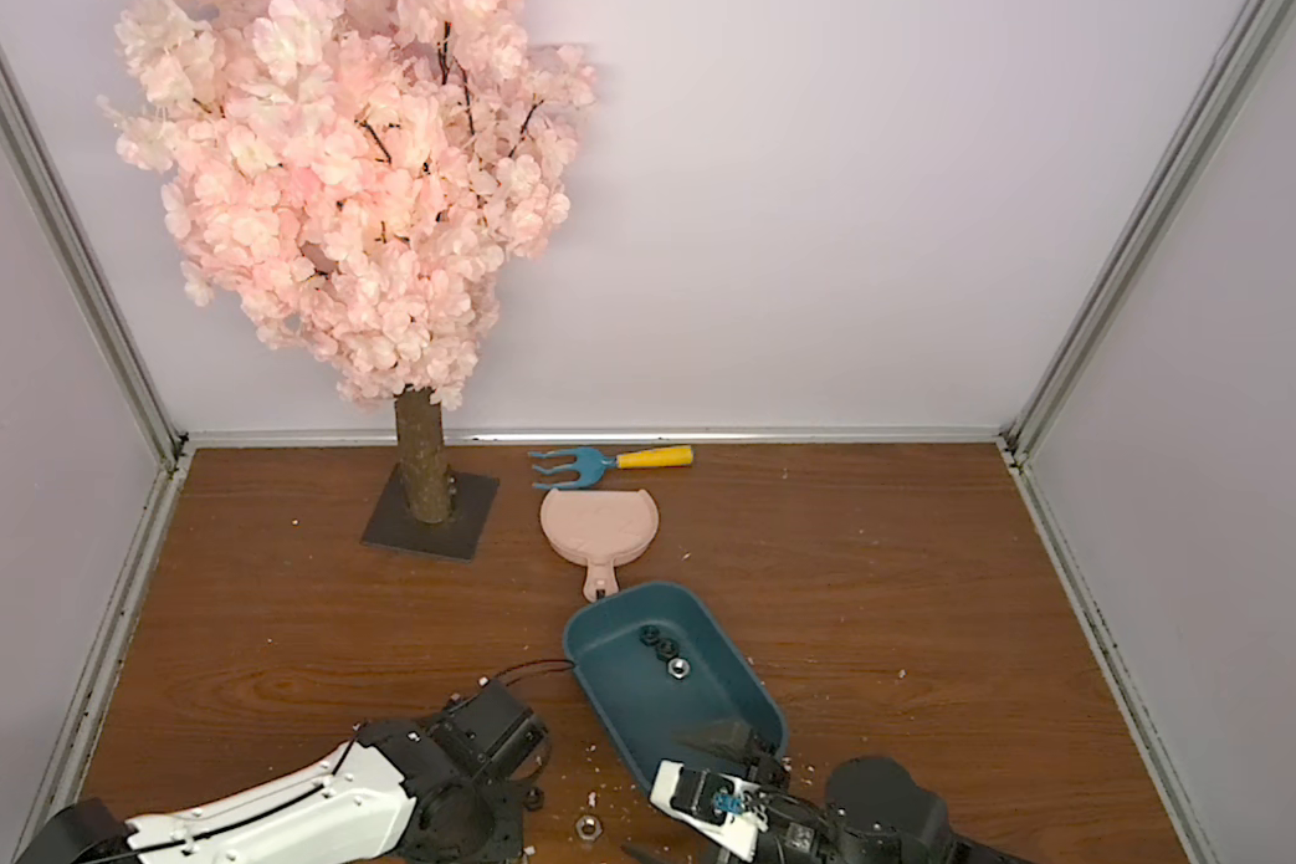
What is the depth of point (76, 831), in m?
0.459
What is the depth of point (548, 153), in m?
0.819
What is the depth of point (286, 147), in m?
0.675
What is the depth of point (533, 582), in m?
1.083
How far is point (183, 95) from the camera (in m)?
0.659
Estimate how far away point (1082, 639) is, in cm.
104.7
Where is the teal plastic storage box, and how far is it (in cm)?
(644, 659), 101.3 cm
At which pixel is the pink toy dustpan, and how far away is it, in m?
(603, 531), 1.128 m
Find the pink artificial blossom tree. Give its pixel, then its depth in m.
(352, 118), 0.655 m
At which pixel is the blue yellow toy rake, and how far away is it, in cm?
(589, 465), 120.4 cm
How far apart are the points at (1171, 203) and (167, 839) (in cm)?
110.7
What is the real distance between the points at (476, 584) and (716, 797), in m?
0.540
